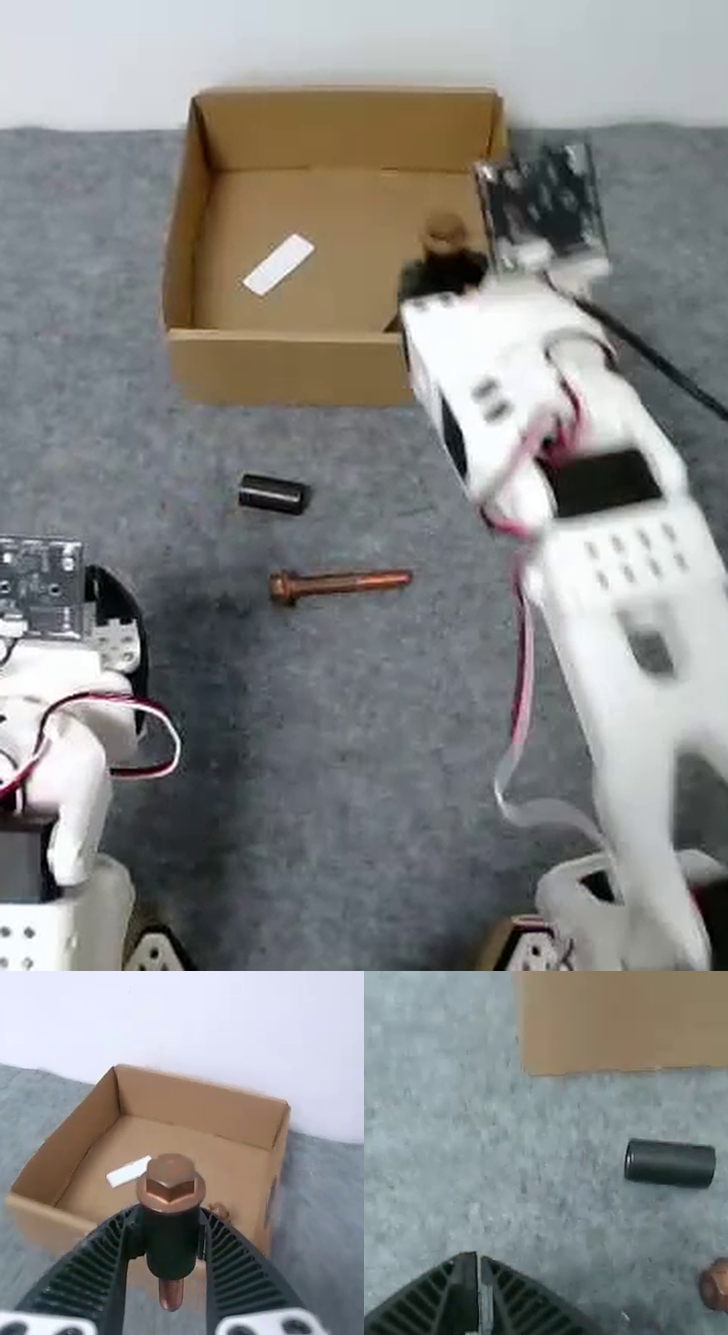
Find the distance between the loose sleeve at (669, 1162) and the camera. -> 22 centimetres
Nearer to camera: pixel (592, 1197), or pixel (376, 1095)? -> Pixel (592, 1197)
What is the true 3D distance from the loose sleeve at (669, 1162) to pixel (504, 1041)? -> 12 centimetres
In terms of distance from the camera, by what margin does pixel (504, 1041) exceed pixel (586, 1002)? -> 5 centimetres
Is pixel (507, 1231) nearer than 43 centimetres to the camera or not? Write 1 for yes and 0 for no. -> 1
